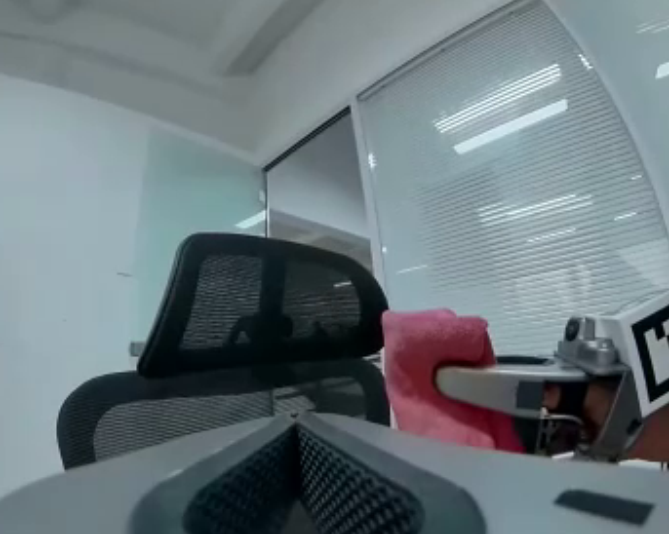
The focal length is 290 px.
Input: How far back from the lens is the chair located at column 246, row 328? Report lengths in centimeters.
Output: 34.7 centimeters
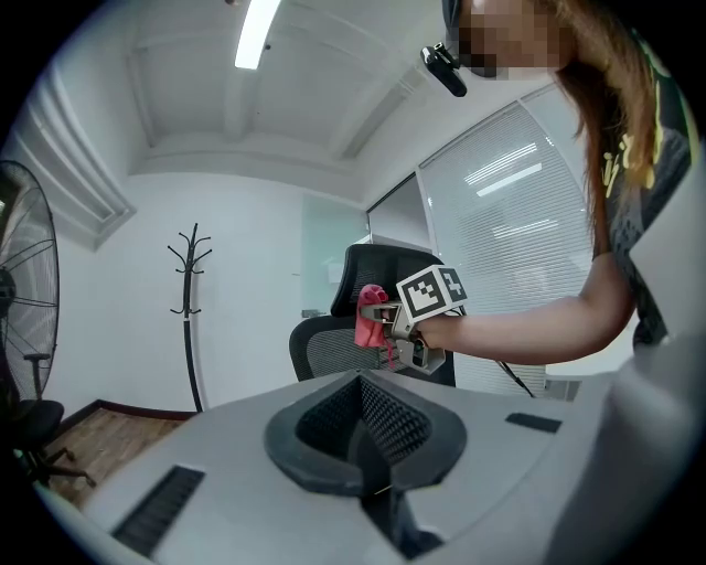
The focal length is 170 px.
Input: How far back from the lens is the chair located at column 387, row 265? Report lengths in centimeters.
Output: 41.6 centimeters
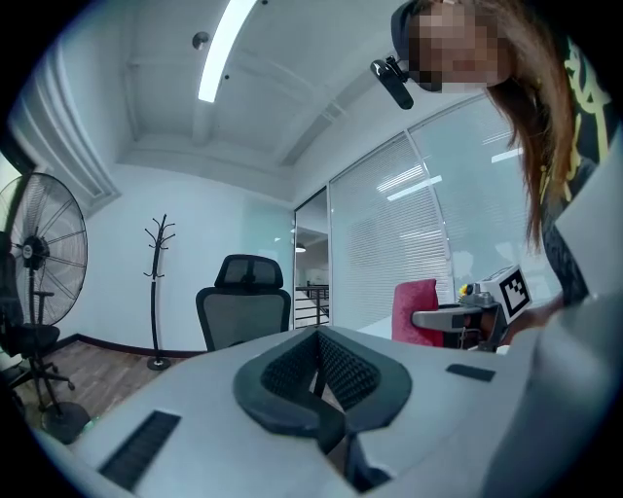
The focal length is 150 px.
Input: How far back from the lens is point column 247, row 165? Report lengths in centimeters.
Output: 230.3 centimeters
